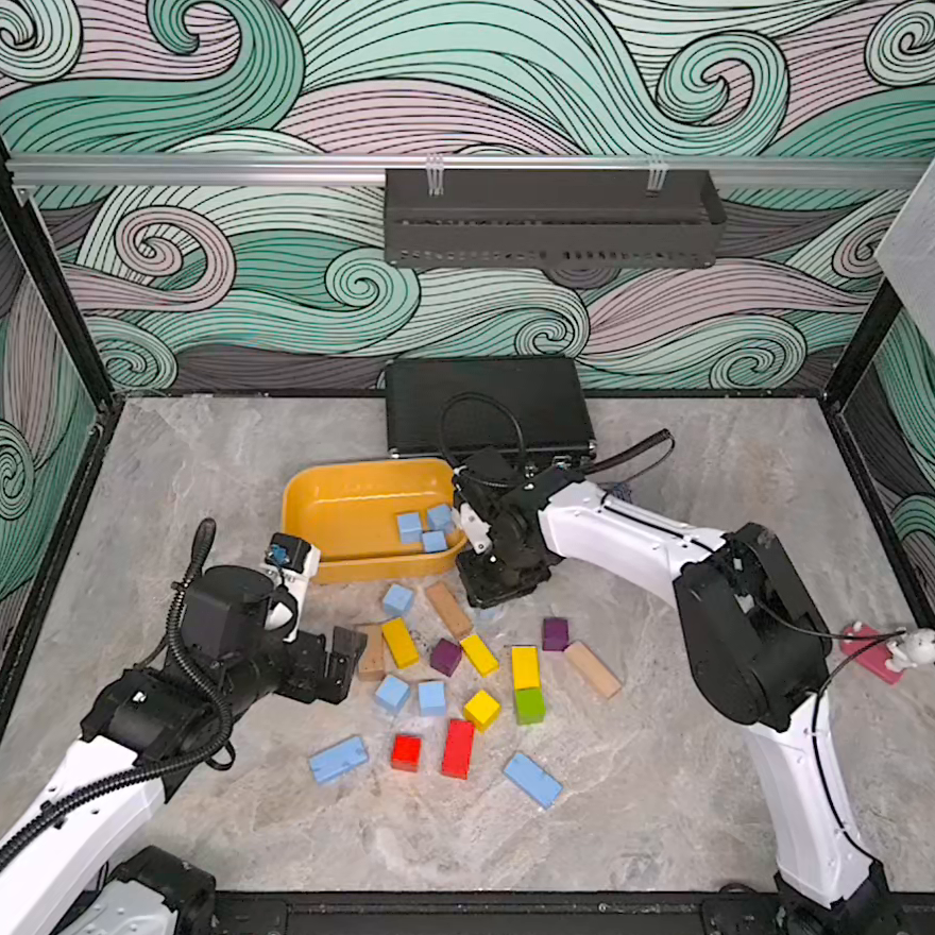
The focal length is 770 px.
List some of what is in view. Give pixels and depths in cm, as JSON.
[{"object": "yellow cube", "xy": [483, 710], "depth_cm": 88.4}, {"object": "yellow long block", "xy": [402, 646], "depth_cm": 95.2}, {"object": "red cube", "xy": [405, 749], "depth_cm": 84.7}, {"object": "black ribbed case", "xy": [492, 414], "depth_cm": 94.9}, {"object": "purple cube", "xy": [444, 659], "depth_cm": 92.9}, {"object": "red long block", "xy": [459, 743], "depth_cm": 87.9}]
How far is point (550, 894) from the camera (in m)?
0.788
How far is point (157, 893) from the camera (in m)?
0.641
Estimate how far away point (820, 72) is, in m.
0.902
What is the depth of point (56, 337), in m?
1.145
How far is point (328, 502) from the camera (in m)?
1.090
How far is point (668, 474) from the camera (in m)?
1.132
